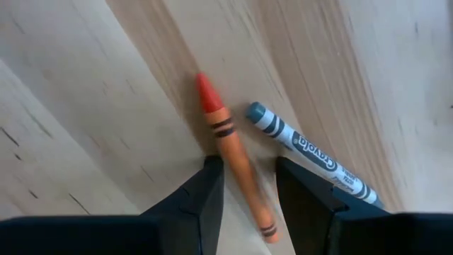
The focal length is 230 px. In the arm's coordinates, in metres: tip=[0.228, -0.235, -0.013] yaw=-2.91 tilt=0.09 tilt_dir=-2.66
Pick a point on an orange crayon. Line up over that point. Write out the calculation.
Orange crayon: pixel (237, 159)
Spot straight below the gripper: (253, 166)
Offset right in the picture ≈ -0.009 m
Offset up in the picture ≈ 0.007 m
Picture right, in the arm's axes = (cos(yaw), sin(yaw)) = (cos(-2.91), sin(-2.91)) = (-0.973, -0.230)
Picture up, in the arm's axes = (-sin(yaw), cos(yaw)) = (0.230, -0.973)
Move = offset right × picture right + offset up × picture up = -0.009 × (-0.973, -0.230) + 0.007 × (0.230, -0.973) = (0.010, -0.005) m
Goal = tip + move = (0.228, -0.235) + (0.010, -0.005) = (0.238, -0.240) m
Length of the move = √(0.010² + (-0.005)²) = 0.011 m
Lined up before moving (within 0.02 m)? 0.011 < 0.02, so yes
